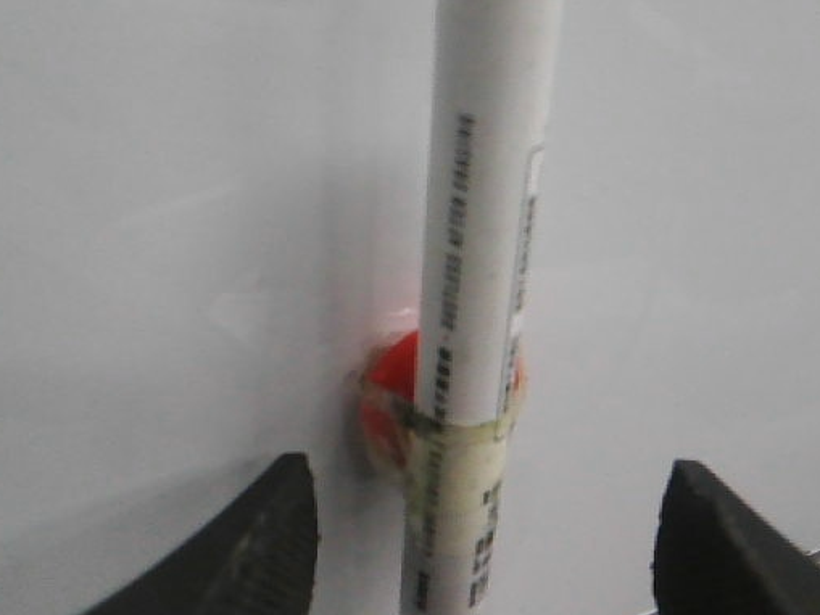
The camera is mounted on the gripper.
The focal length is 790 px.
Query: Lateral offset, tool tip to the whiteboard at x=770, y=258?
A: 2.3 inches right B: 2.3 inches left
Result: A
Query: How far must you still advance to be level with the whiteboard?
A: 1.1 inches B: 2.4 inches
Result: B
